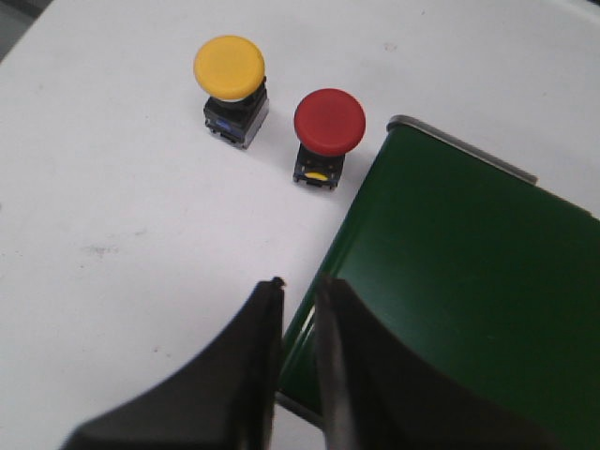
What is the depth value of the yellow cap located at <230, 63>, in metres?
0.251

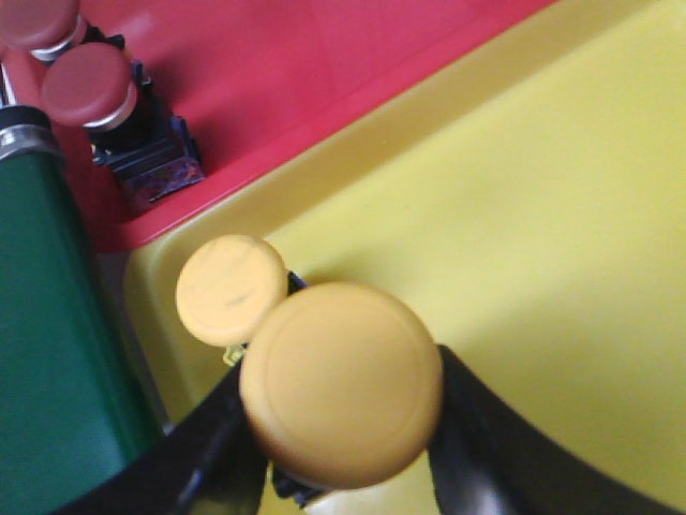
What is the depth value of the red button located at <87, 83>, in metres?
0.214

